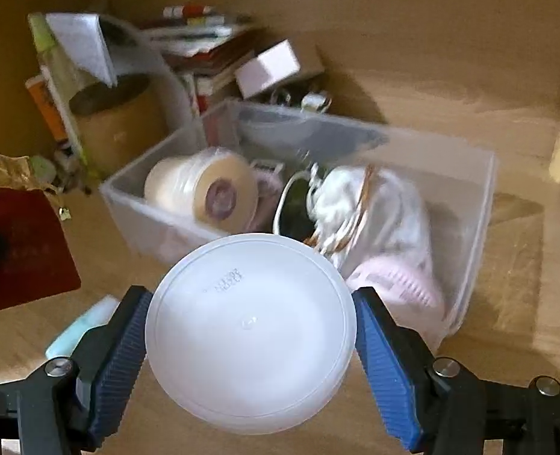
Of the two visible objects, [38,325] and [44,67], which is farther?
[44,67]

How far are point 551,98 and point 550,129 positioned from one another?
37 millimetres

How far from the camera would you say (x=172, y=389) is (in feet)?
0.311

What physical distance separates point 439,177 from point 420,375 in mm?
236

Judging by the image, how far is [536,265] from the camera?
9.78 inches

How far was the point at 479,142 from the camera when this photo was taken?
1.228 feet

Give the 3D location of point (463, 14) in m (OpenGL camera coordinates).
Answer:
(0.189, 0.207, -0.293)

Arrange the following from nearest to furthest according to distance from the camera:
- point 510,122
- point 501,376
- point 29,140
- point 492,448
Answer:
1. point 492,448
2. point 501,376
3. point 510,122
4. point 29,140

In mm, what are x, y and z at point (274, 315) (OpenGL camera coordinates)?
(-1, -25, -105)

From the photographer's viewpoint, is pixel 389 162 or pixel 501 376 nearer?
pixel 501 376

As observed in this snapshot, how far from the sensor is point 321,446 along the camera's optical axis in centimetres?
18.1

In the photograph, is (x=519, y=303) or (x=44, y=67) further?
(x=44, y=67)

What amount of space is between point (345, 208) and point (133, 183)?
6.52 inches

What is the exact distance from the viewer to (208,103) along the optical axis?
1.195 feet

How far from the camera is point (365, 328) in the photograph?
0.337 ft

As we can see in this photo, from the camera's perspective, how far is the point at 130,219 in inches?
10.40

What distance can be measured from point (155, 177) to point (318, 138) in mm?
147

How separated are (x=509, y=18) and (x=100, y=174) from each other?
46.2cm

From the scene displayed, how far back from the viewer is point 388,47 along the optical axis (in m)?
0.352

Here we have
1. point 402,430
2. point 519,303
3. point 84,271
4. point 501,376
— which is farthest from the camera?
point 84,271

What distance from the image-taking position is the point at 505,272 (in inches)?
9.85

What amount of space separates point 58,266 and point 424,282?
8.19 inches

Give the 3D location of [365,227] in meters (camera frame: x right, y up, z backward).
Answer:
(0.053, 0.000, -0.227)
